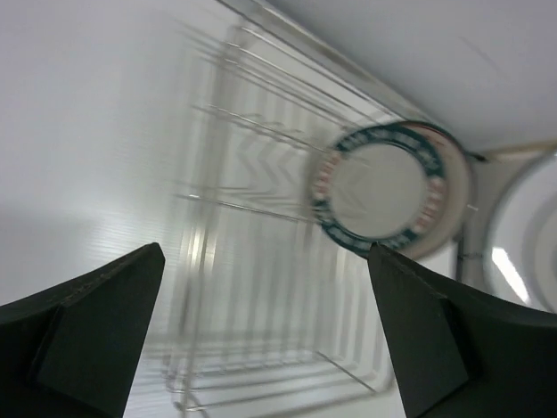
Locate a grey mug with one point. I don't see a grey mug.
Quick check: how far is the spot at pixel (498, 165) from the spot at pixel (411, 143)? Measure in inches. No need to be exact. about 27in
Give me the direct distance from the spot at pixel (15, 100) to the teal-rimmed plate at (384, 194). Measure in inches. No need to be exact. about 16in
